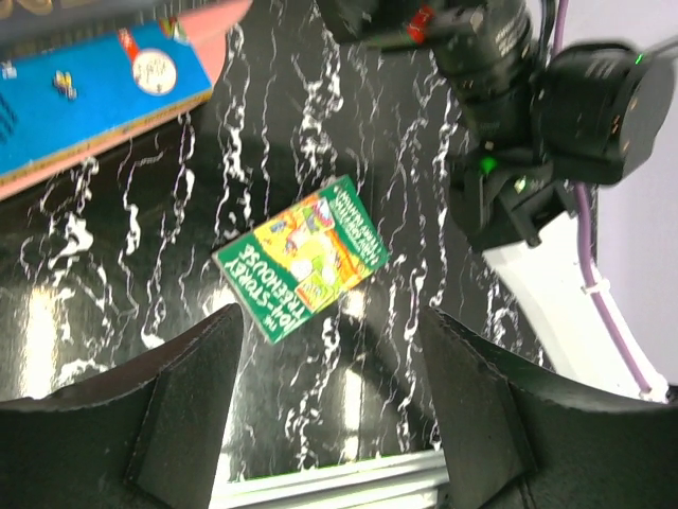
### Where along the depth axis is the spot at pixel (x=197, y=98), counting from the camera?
About 244 mm.

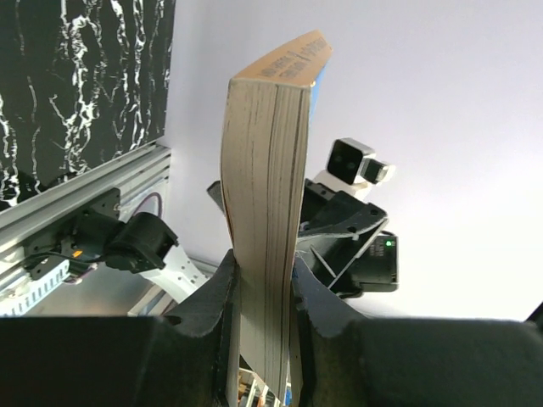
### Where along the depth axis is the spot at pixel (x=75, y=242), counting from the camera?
About 509 mm.

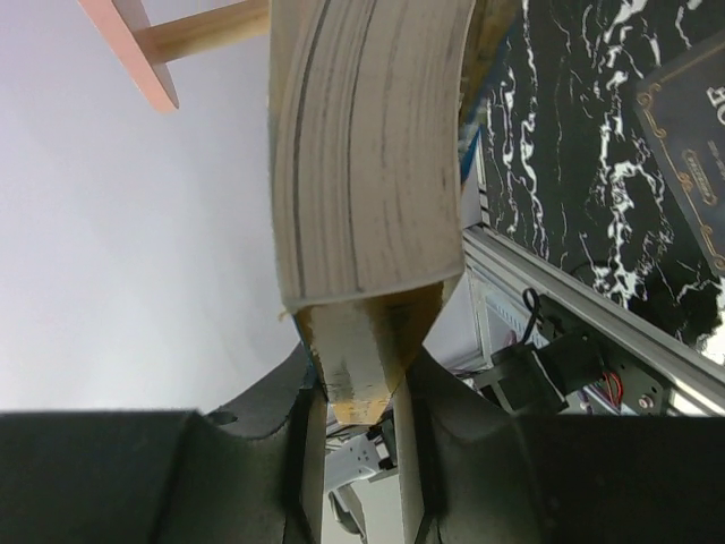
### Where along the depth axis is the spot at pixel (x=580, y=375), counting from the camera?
About 508 mm.

